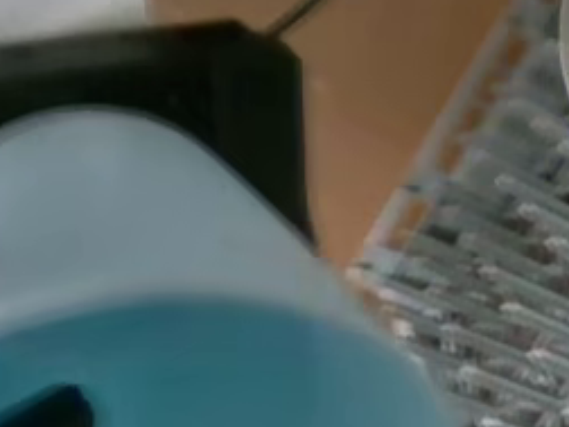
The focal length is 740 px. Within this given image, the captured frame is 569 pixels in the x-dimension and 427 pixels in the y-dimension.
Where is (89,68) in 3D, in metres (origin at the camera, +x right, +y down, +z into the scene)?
(-0.040, -0.031, 0.164)

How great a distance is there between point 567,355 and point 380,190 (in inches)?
18.10

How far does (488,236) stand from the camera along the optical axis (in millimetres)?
670

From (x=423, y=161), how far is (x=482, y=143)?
0.198 feet

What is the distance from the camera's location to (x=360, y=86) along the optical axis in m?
0.88

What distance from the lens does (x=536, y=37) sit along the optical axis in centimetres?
65.7

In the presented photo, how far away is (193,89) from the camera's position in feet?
0.56

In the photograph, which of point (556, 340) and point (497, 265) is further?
point (497, 265)

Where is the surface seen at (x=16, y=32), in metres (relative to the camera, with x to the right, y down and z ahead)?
(-0.059, -0.041, 0.178)

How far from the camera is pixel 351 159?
0.92m

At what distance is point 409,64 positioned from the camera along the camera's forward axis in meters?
0.88

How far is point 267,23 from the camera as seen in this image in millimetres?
845

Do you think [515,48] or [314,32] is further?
[314,32]

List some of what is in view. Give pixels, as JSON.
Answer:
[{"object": "cup", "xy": [120, 364]}]

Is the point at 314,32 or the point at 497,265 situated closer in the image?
the point at 497,265

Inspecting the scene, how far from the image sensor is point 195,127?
172 mm

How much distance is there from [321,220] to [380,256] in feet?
0.70

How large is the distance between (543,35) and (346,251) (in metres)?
0.42
